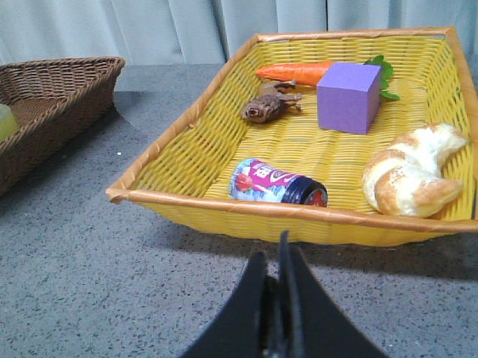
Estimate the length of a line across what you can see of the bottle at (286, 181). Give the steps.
True size ≈ 8.1 cm
Edges: (231, 177), (322, 185)
Size in the image = √((322 − 231)² + (185 − 177)²) = 91 px
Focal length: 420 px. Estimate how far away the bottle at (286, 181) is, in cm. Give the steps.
Distance = focal length × true size / size in the image = 420 × 8.1 / 91 = 37.4 cm
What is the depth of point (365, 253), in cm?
34.4
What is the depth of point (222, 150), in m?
0.481
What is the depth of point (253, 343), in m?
0.071
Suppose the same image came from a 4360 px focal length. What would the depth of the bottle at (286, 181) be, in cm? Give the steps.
Distance = focal length × true size / size in the image = 4360 × 8.1 / 91 = 388.1 cm
